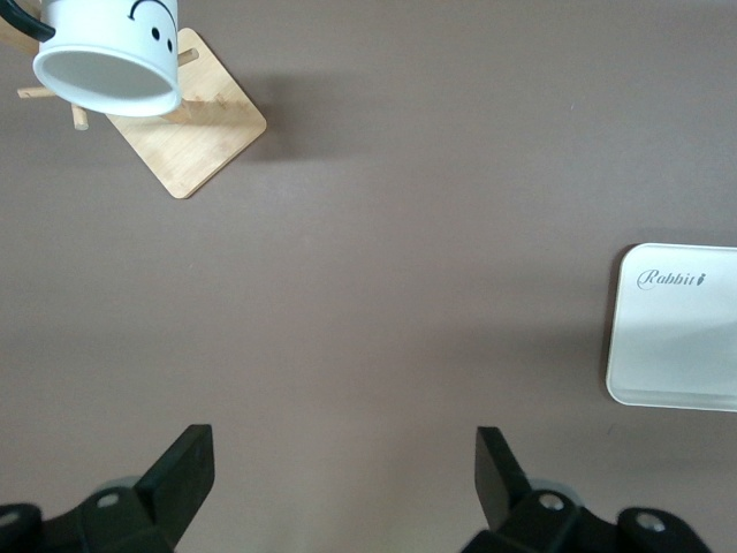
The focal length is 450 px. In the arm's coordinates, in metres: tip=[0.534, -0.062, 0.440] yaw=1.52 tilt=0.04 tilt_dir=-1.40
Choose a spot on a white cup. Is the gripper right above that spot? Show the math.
White cup: at (106, 58)
Where the gripper would land: (378, 295)
Offset right in the image ≈ -0.170 m
Offset up in the image ≈ 0.202 m
Image right, in the arm's axes = (cos(yaw), sin(yaw)) = (cos(1.52), sin(1.52)) = (0.051, 0.999)
Image up, in the arm's axes = (-sin(yaw), cos(yaw)) = (-0.999, 0.051)
Move = offset right × image right + offset up × image up = -0.170 × (0.051, 0.999) + 0.202 × (-0.999, 0.051) = (-0.210, -0.160) m
Target = tip + move = (0.534, -0.062) + (-0.210, -0.160) = (0.324, -0.222) m
Distance to move = √((-0.210)² + (-0.160)²) = 0.264 m
Lined up (within 0.02 m)? 0.264 ≥ 0.02, so no
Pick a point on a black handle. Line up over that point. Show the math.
Black handle: at (29, 25)
Where the gripper would land: (378, 295)
Offset right in the image ≈ -0.200 m
Offset up in the image ≈ 0.210 m
Image right, in the arm's axes = (cos(yaw), sin(yaw)) = (cos(1.52), sin(1.52)) = (0.051, 0.999)
Image up, in the arm's axes = (-sin(yaw), cos(yaw)) = (-0.999, 0.051)
Move = offset right × image right + offset up × image up = -0.200 × (0.051, 0.999) + 0.210 × (-0.999, 0.051) = (-0.220, -0.189) m
Target = tip + move = (0.534, -0.062) + (-0.220, -0.189) = (0.314, -0.251) m
Distance to move = √((-0.220)² + (-0.189)²) = 0.290 m
Already lined up (within 0.02 m)? 0.290 ≥ 0.02, so no
